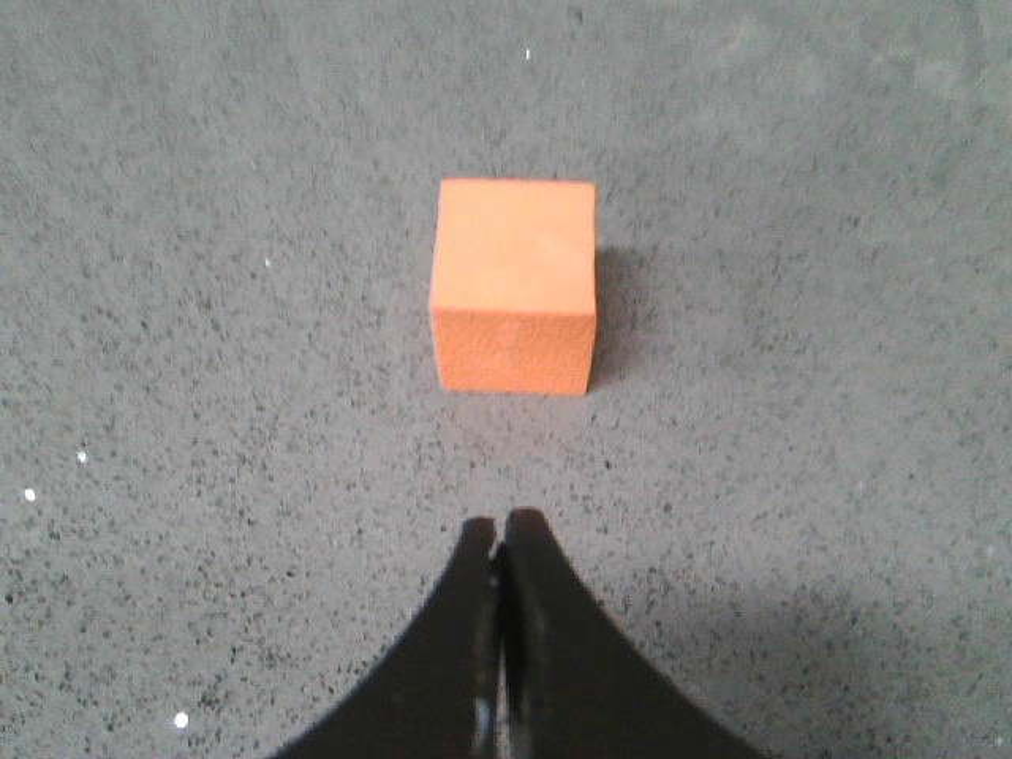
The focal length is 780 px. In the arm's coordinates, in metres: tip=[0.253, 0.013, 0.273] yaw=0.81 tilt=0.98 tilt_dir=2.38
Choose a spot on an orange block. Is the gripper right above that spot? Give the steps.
Orange block: at (511, 299)
Where the gripper would land: (528, 756)
Gap right in the image ≈ 0.000 m
Gap up in the image ≈ 0.132 m
Image right, in the arm's axes = (cos(yaw), sin(yaw)) = (cos(0.81), sin(0.81)) = (0.689, 0.724)
Image up, in the arm's axes = (-sin(yaw), cos(yaw)) = (-0.724, 0.689)
Move = gap right × image right + gap up × image up = 0.000 × (0.689, 0.724) + 0.132 × (-0.724, 0.689) = (-0.096, 0.091) m
Goal = tip + move = (0.253, 0.013) + (-0.096, 0.091) = (0.157, 0.104) m
Length of the move = √((-0.096)² + 0.091²) = 0.132 m
Lined up (within 0.02 m)? 0.132 ≥ 0.02, so no
